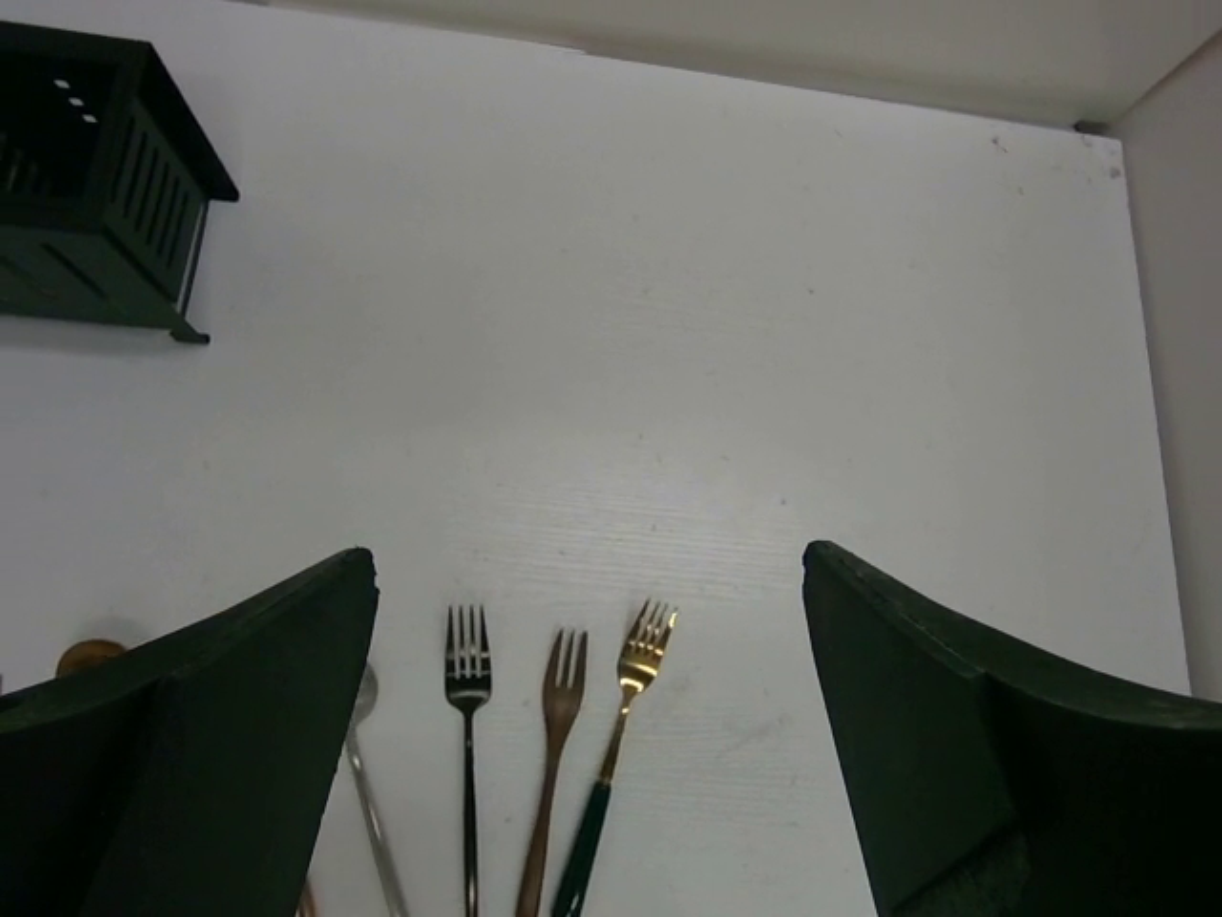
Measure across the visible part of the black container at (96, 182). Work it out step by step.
True size ≈ 15.5 cm
Edges: (88, 322), (129, 40)
Size in the image = √((129 - 88)² + (322 - 40)²) = 285 px
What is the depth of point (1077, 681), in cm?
7.9
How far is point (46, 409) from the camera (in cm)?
44.0
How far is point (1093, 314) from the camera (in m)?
0.558
